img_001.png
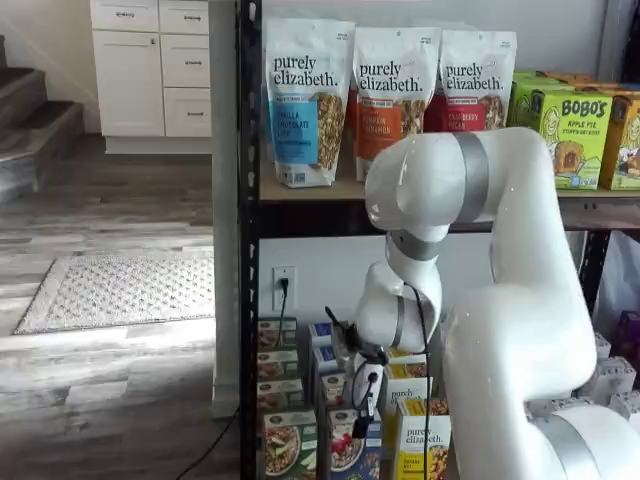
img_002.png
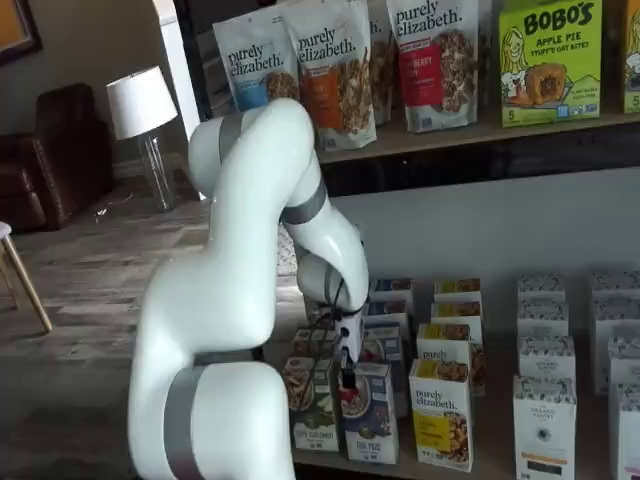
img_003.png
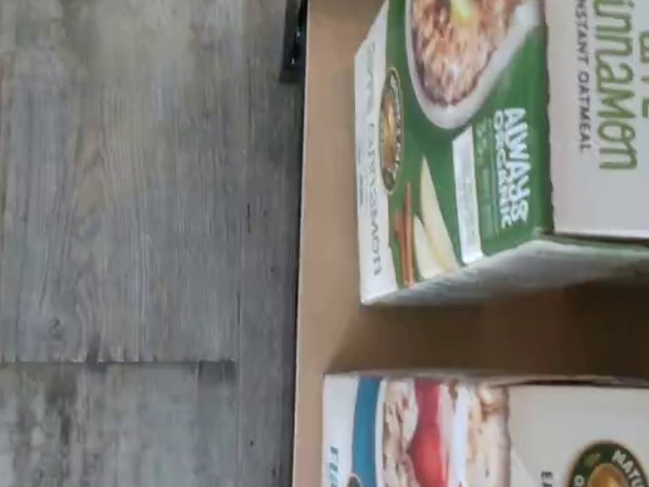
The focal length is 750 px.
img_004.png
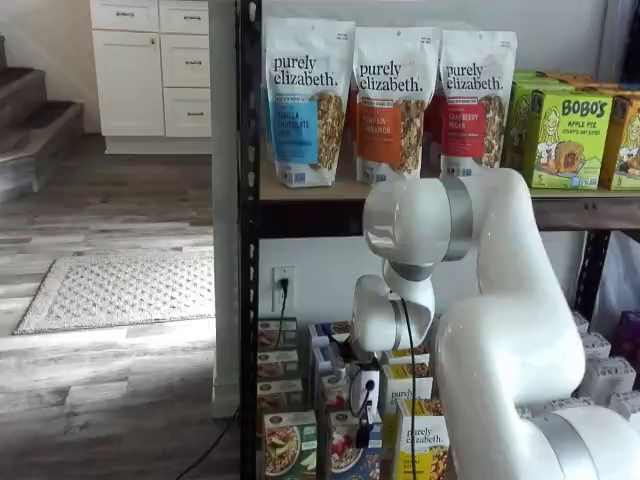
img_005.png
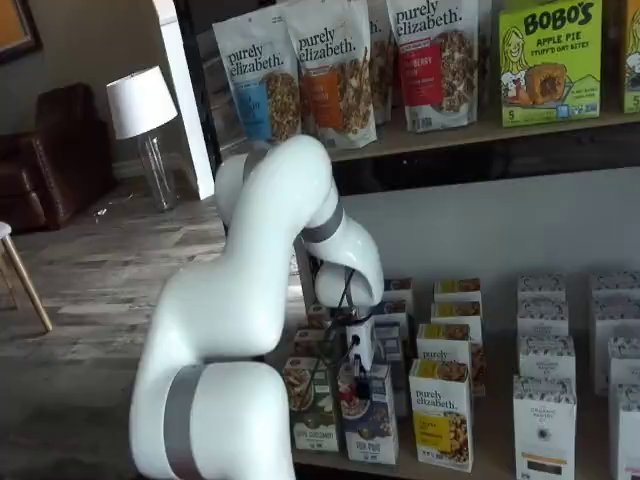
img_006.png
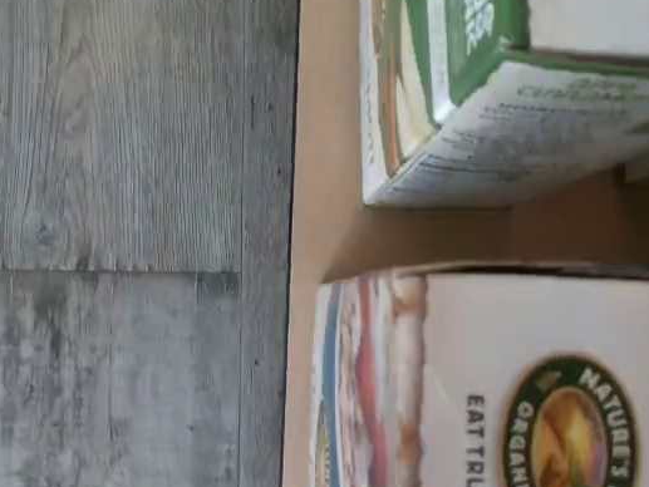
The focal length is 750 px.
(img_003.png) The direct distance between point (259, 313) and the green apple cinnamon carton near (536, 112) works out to twenty-nine centimetres.
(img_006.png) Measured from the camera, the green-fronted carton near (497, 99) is fourteen centimetres away.
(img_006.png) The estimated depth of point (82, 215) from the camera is forty centimetres.
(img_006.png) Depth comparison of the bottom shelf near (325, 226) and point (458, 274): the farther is the bottom shelf near (325, 226).
